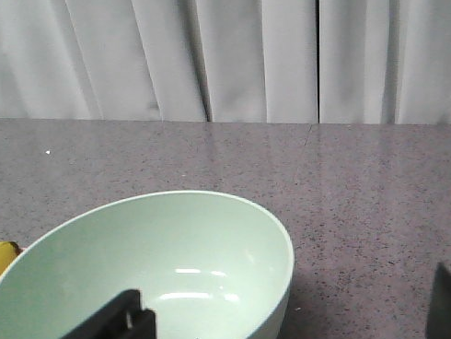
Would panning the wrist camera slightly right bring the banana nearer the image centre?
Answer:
no
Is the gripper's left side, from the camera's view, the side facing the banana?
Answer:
yes
